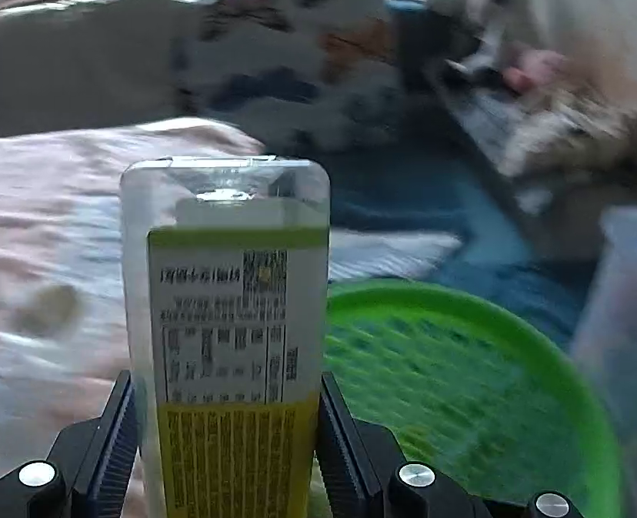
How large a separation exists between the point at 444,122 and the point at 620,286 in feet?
2.741

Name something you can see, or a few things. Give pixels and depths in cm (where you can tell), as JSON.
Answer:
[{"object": "clear bottle", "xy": [229, 352]}, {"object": "green basket", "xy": [491, 382], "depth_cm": 32.4}]

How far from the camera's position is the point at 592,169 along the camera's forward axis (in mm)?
770

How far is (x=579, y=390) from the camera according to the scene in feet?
0.884

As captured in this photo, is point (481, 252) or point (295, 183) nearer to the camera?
point (295, 183)

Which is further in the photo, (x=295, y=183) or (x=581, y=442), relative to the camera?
(x=581, y=442)

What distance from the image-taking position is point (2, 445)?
220 mm

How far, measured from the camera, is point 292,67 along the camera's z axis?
3.591ft

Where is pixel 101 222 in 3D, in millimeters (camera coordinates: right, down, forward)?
(-197, -34, 400)

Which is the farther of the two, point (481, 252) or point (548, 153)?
point (481, 252)

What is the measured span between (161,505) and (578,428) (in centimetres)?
27.4

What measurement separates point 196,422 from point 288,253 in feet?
0.128

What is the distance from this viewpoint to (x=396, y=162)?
45.42 inches

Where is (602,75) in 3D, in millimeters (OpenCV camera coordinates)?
(656, -397, 866)

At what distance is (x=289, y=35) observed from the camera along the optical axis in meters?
1.070

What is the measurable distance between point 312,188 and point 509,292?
30.43 inches

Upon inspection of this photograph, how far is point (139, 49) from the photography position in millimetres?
1046

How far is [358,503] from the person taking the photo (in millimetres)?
74
